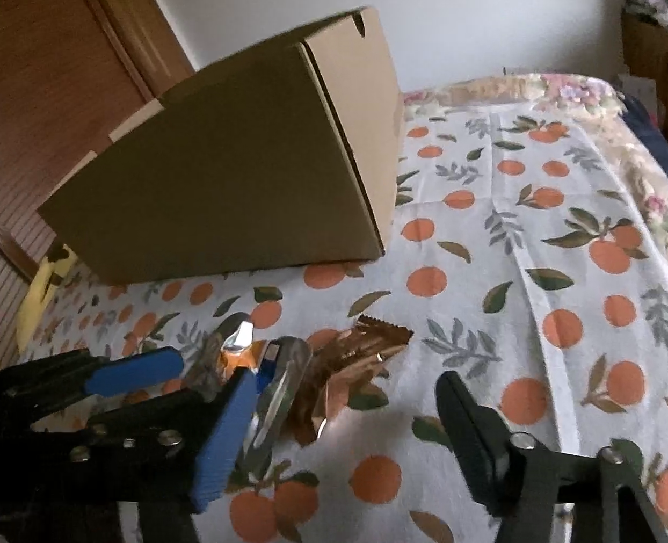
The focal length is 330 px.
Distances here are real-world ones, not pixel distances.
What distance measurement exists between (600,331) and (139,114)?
490 mm

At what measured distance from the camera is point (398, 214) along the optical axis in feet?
0.695

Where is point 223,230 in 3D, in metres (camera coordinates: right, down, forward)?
(-0.068, -0.026, 0.194)

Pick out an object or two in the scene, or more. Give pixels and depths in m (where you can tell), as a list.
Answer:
- brown foil packet [355, 361]: 0.140 m
- cardboard box [247, 172]: 0.155 m
- wooden door [33, 64]
- cloth [543, 279]: 0.142 m

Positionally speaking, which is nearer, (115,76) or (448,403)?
(448,403)

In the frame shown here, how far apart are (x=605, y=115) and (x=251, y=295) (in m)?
1.005

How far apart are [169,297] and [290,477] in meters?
0.179

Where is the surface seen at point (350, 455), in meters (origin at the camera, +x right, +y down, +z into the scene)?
(0.007, 0.076, 0.122)

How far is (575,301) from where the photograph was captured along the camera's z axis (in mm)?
127

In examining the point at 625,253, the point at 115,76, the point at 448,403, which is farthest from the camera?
the point at 115,76

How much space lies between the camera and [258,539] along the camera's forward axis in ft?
0.345

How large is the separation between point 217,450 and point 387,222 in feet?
0.524

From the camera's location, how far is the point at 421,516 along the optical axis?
9.5cm

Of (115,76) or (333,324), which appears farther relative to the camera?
(115,76)

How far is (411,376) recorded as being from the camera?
13.7cm

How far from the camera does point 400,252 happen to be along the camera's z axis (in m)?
0.189

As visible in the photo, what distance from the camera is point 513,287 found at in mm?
146

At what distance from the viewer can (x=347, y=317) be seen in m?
0.171
